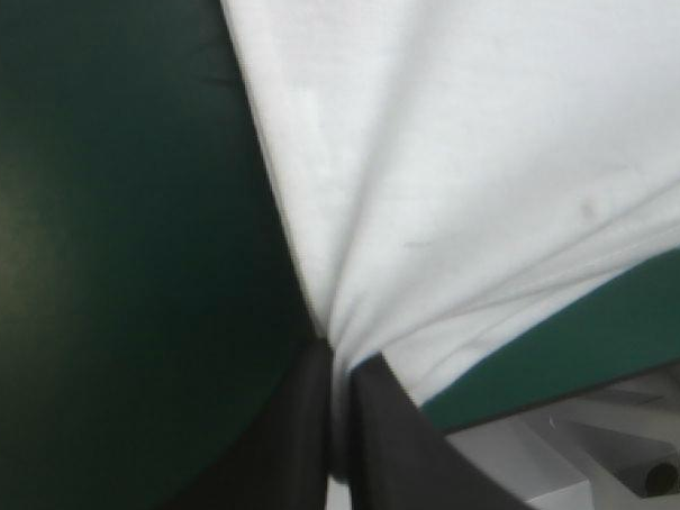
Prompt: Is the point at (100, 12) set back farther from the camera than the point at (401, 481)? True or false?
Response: True

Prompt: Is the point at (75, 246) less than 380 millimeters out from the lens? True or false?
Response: True

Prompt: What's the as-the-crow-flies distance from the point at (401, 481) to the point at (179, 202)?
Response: 112 millimeters

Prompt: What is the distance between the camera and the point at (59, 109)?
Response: 146 millimeters

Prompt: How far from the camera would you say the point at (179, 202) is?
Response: 158 millimeters

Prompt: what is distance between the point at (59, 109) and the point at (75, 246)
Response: 37 millimeters

